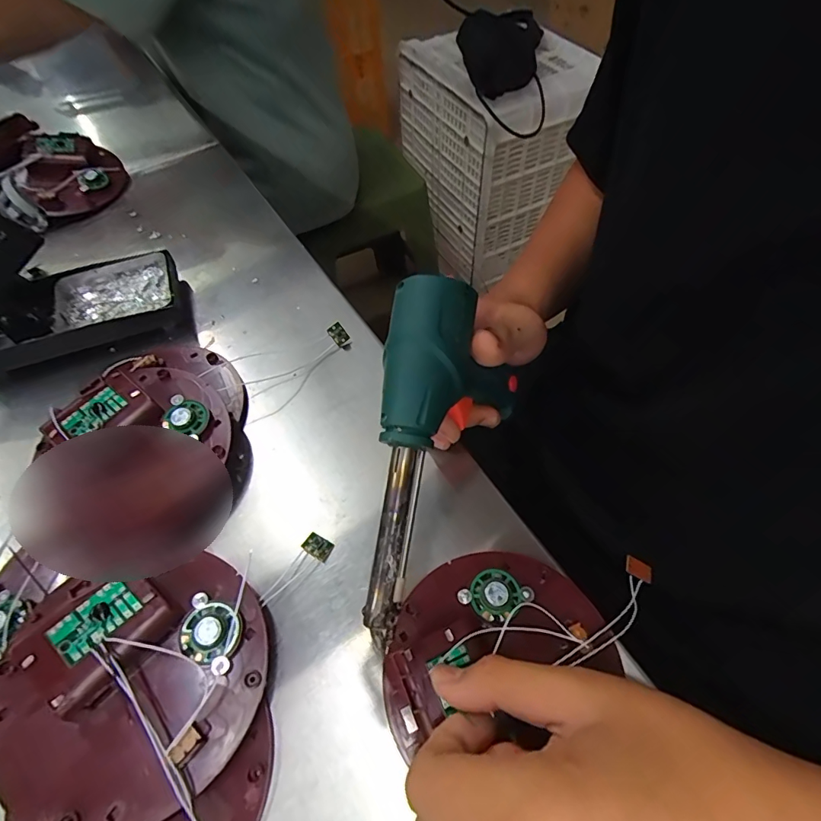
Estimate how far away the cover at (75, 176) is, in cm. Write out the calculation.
Endpoints: (25, 140), (119, 198)
Real size ≈ 11.7 cm
Size in the image = √((119 − 25)² + (198 − 140)²) = 110 px
Focal length ≈ 460 px
Distance from the camera = focal length × real size / size in the image = 460 × 11.7 / 110 = 48.9 cm
